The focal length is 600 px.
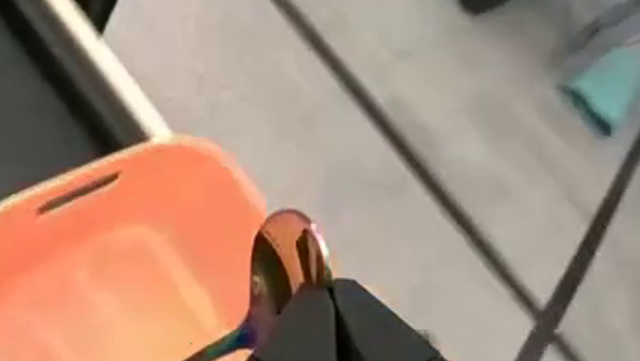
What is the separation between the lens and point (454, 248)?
1.802 m

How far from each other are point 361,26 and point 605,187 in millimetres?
1214

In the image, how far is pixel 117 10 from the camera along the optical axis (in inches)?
58.70

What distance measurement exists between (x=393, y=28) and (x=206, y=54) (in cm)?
81.5

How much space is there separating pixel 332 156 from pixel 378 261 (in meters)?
0.319

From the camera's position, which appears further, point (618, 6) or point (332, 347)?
point (618, 6)

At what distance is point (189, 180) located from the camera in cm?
31.3

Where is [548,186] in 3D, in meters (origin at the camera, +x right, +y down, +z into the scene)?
(0.818, 0.023, 2.264)

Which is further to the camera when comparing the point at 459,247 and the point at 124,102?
the point at 459,247

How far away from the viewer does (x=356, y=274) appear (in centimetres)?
153.5

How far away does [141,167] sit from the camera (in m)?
0.289

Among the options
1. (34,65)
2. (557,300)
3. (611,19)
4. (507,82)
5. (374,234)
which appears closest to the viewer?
(34,65)

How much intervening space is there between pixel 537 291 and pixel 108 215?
6.049 feet

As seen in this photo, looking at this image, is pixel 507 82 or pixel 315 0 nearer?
pixel 315 0

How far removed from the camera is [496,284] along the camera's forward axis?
1843 mm

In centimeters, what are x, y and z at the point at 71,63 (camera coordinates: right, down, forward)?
(-15.5, -7.3, 36.3)

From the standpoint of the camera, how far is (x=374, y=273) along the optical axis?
157.8 cm

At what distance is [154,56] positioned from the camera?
1489 mm

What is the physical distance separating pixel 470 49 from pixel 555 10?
86.8cm

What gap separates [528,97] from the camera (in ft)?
8.103

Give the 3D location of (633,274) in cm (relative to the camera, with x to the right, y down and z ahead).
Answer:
(114.8, 35.2, 231.7)

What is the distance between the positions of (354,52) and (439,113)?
358 mm

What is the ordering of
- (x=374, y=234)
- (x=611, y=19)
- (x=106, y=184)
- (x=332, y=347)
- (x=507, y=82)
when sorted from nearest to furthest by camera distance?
(x=332, y=347), (x=106, y=184), (x=374, y=234), (x=507, y=82), (x=611, y=19)
